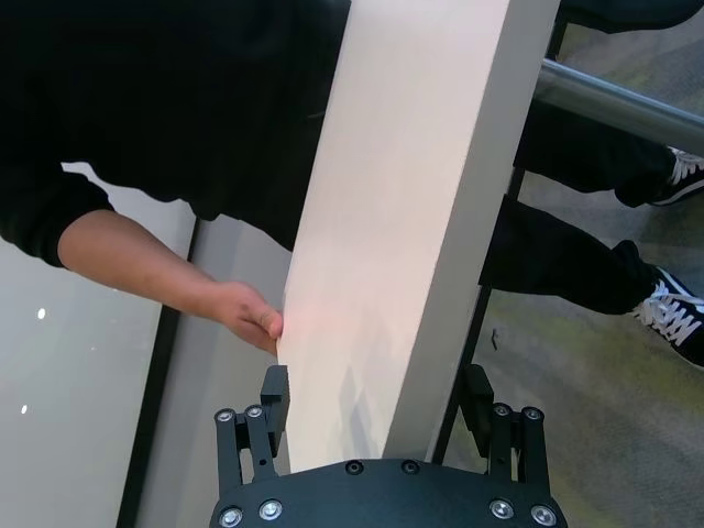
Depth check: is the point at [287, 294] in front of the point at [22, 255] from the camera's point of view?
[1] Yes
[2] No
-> 1
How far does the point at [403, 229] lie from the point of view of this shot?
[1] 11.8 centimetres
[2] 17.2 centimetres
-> 2
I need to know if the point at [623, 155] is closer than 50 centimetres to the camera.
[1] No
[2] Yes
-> 1
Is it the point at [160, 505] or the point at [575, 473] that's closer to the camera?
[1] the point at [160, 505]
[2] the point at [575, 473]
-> 2
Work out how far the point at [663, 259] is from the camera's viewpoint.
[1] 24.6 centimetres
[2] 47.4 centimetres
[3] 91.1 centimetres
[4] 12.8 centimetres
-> 3
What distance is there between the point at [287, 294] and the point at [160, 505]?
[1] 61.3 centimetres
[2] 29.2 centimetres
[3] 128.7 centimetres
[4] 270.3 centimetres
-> 3
